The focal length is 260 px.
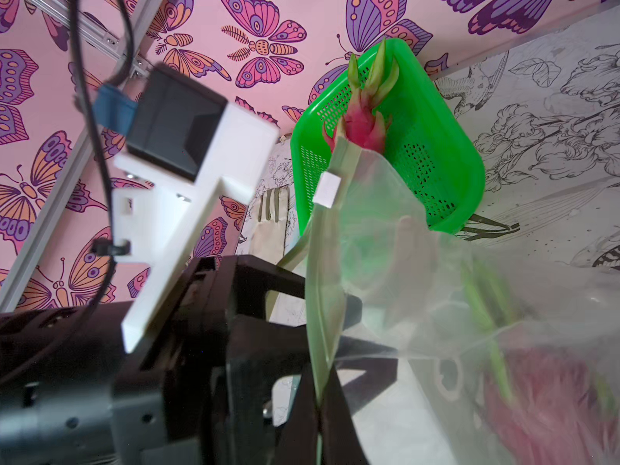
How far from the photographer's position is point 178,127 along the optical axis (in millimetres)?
87

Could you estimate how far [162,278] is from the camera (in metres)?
0.092

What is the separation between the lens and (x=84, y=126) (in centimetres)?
58.1

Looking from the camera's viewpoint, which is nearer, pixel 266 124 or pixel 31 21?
pixel 266 124

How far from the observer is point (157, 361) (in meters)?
0.082

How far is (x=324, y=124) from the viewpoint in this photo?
54.5cm

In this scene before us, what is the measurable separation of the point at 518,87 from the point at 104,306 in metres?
0.514

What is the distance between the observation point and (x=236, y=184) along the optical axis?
9.4 centimetres

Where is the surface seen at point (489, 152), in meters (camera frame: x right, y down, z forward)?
(0.258, -0.107, 0.365)

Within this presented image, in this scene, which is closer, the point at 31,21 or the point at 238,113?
the point at 238,113

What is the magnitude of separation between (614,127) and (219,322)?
44.2 cm

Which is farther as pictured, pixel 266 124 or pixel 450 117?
pixel 450 117

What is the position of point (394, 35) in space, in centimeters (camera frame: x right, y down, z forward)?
(15.1, -32.9, 45.7)

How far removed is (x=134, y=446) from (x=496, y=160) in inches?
17.48

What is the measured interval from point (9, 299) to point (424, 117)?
2.693 ft

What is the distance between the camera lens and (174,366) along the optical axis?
8.0cm

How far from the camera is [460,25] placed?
41.5cm
